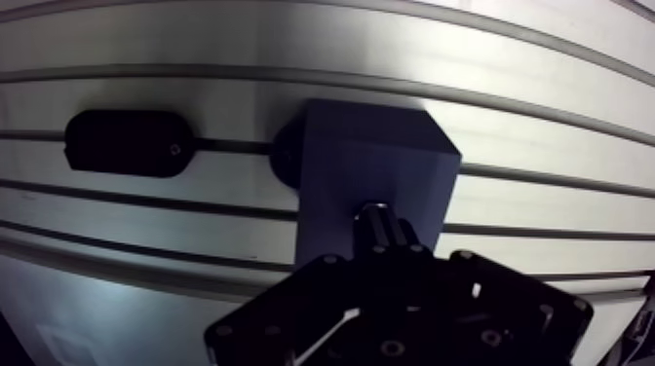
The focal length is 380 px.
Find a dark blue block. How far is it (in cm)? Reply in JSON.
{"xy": [380, 155], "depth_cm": 16.7}
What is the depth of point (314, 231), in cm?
18.6
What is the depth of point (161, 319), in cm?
31.3
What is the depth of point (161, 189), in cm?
25.9
